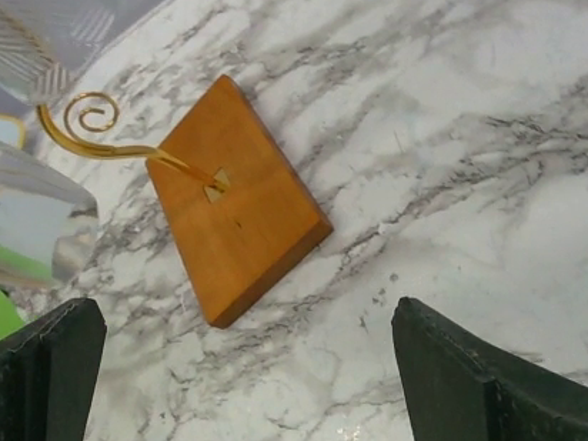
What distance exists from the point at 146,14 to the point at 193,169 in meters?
0.353

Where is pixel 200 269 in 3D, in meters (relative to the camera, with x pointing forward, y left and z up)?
(0.449, 0.076, -0.039)

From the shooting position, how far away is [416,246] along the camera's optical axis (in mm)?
364

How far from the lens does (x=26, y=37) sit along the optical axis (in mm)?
222

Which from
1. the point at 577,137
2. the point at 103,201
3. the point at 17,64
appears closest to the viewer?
the point at 17,64

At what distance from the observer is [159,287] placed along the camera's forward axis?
1.662ft

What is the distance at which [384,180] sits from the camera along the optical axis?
1.305 ft

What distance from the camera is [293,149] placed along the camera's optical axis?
46.6 centimetres

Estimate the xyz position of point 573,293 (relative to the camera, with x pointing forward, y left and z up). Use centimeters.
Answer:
(29.8, -14.6, -3.8)

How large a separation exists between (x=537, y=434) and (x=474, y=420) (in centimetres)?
2.1

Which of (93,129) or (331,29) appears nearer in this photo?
(331,29)

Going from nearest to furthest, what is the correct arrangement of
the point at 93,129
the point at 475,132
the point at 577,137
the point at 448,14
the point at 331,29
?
the point at 577,137
the point at 475,132
the point at 448,14
the point at 331,29
the point at 93,129

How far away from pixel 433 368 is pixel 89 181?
612 mm

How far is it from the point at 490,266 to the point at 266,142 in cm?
20.7

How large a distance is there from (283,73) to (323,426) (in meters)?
0.306

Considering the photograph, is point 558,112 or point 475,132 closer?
point 558,112

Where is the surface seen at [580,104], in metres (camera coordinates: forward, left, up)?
(0.333, -0.166, 0.067)

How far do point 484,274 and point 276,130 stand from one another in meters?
0.229

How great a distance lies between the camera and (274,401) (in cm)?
38.5

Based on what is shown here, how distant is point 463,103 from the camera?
38.1 cm

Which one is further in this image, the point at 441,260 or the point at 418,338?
the point at 441,260

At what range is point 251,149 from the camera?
0.465 meters

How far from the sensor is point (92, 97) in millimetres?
732
